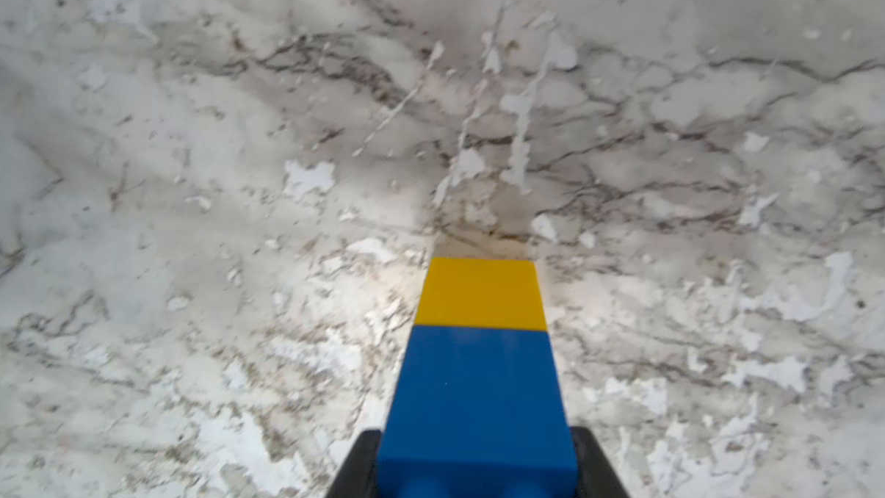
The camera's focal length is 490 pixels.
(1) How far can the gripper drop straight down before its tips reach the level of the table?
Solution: 63 mm
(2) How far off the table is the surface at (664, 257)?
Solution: 0 mm
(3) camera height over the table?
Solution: 145 mm
